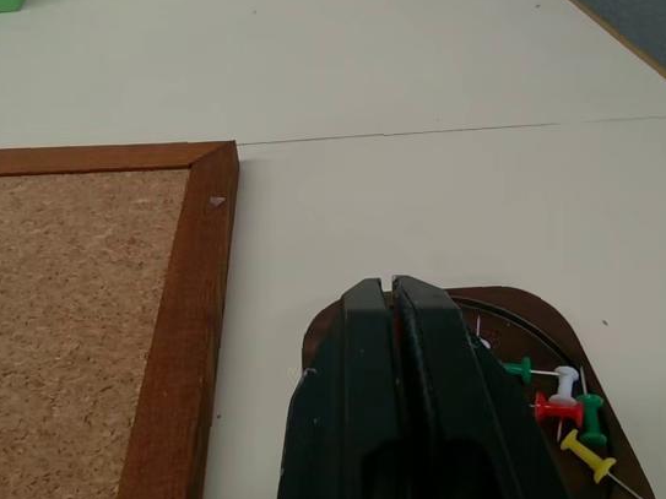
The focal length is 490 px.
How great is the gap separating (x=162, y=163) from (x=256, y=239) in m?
0.060

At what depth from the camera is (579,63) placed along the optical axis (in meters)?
0.318

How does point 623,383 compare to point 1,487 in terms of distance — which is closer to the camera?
point 1,487

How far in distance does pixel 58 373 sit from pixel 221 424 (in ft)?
0.173

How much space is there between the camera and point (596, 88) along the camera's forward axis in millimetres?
293

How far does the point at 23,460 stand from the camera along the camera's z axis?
0.426ft

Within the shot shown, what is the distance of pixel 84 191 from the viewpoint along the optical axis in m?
0.209

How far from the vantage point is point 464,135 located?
255mm

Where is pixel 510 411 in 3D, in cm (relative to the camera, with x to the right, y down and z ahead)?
(2.3, 2.1, 6.2)

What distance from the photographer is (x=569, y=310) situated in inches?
6.80

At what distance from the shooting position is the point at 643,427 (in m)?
0.140

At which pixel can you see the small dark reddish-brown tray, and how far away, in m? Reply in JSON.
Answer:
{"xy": [508, 327], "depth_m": 0.159}

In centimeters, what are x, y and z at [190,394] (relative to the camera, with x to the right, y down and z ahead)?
(-4.1, 4.2, 14.1)

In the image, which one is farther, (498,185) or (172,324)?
(498,185)

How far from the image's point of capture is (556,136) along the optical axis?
255mm

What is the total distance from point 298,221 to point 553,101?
179 mm

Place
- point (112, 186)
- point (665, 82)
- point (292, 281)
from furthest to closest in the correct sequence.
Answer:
point (665, 82) > point (112, 186) > point (292, 281)

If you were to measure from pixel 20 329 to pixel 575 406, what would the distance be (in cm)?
17.5
